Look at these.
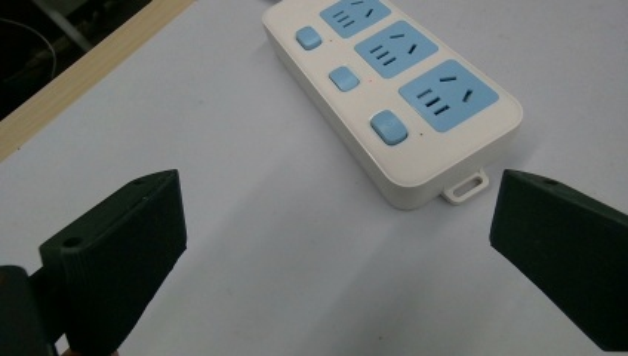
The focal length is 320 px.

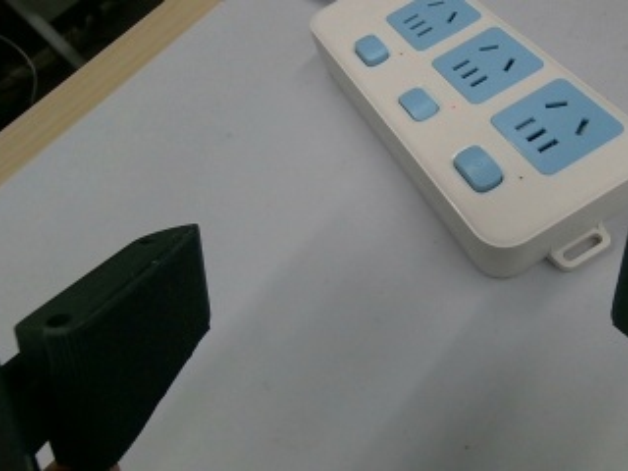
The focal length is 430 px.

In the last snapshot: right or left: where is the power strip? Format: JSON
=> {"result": "right"}
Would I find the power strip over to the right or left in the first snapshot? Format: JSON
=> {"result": "right"}
